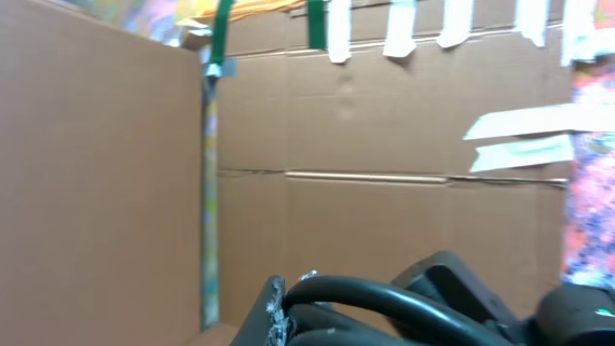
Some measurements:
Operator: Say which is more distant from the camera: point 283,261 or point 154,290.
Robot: Point 283,261
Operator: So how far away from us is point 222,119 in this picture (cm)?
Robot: 93.9 centimetres
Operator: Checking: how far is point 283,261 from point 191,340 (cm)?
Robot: 31.4 centimetres
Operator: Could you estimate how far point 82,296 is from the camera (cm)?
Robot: 62.4 centimetres
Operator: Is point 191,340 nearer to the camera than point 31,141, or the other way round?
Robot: Point 31,141
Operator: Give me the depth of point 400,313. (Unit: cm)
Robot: 7.4 centimetres
